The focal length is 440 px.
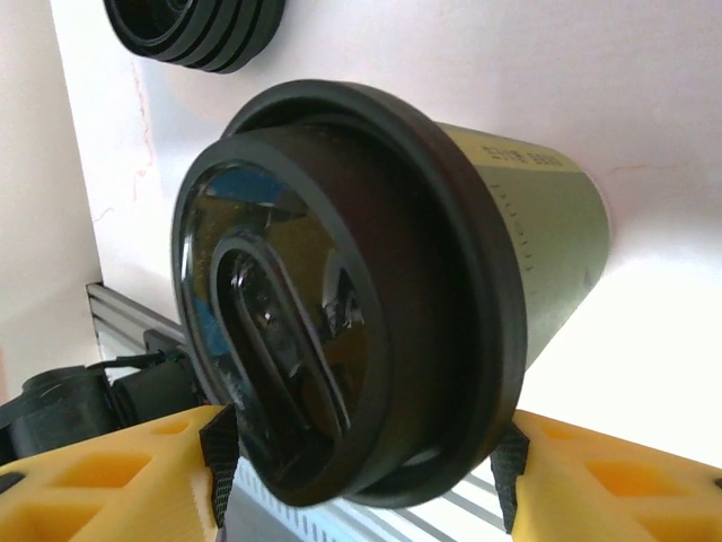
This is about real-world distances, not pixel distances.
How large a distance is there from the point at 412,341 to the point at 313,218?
0.028 m

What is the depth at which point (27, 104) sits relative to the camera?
1.777 ft

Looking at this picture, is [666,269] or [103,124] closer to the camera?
[666,269]

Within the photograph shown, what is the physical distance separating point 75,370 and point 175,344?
0.319 feet

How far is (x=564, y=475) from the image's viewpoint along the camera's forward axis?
64 millimetres

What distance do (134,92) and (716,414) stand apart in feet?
1.441

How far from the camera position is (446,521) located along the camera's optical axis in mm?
234

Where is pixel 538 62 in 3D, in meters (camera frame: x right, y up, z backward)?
(0.063, 0.073, -0.154)

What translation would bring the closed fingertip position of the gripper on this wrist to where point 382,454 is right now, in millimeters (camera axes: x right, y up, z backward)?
(2, 6, 27)

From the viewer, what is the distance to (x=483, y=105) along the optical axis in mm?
171

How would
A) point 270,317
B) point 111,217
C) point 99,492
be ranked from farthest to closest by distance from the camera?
point 111,217, point 270,317, point 99,492

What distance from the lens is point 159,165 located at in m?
0.378

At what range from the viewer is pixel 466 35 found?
0.169m

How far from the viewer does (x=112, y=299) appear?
0.554 meters

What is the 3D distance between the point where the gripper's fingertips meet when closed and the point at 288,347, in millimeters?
24

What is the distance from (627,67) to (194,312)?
0.480 ft

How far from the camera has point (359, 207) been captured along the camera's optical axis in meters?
0.063

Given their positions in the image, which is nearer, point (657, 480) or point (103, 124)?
point (657, 480)

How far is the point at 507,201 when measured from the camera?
8.7 cm

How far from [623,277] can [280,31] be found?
0.680ft

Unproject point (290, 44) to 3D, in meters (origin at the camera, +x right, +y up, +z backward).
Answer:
(-0.037, 0.121, -0.236)

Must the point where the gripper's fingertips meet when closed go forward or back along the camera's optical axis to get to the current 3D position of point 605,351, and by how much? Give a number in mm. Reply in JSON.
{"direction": "forward", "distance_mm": 65}

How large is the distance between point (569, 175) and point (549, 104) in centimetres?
4.0

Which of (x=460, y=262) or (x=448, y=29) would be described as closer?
(x=460, y=262)

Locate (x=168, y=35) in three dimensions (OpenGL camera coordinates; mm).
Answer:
(-90, 111, -208)

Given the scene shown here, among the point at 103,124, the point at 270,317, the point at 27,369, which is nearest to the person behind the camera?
the point at 270,317

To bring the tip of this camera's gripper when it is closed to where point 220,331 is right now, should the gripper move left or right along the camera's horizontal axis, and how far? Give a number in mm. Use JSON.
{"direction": "left", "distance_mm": 34}
